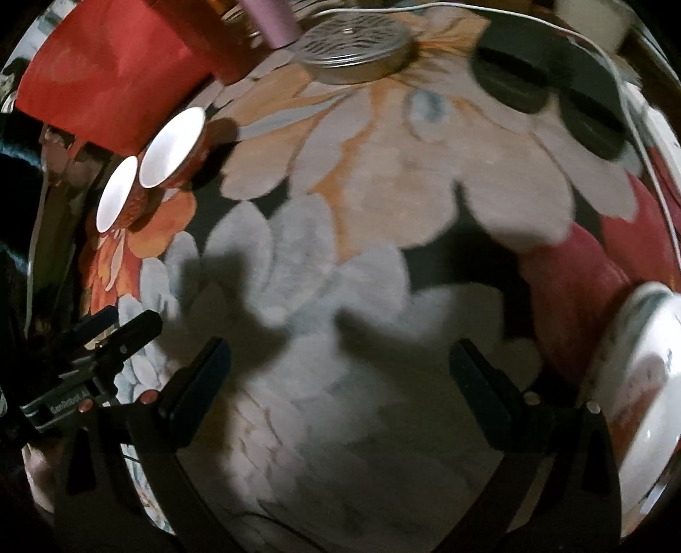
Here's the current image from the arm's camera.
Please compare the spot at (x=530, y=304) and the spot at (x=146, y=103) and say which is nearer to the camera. the spot at (x=530, y=304)
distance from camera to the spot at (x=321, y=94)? Its depth is about 24 cm.
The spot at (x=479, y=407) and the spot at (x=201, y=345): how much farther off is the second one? 14 cm farther.
